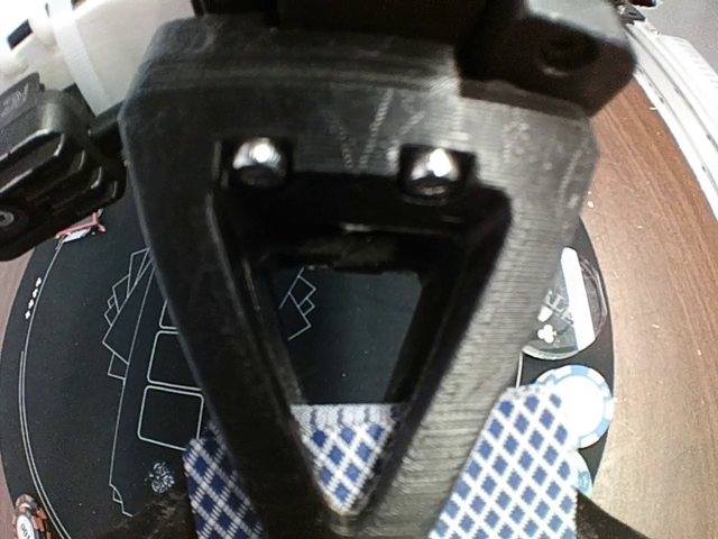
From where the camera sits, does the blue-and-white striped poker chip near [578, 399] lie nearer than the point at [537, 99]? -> No
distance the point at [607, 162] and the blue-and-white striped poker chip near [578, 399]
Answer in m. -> 0.164 m
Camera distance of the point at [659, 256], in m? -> 0.182 m
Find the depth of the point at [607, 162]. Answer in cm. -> 21.6 cm
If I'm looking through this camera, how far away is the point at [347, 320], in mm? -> 196 mm
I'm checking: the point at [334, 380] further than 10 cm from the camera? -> Yes
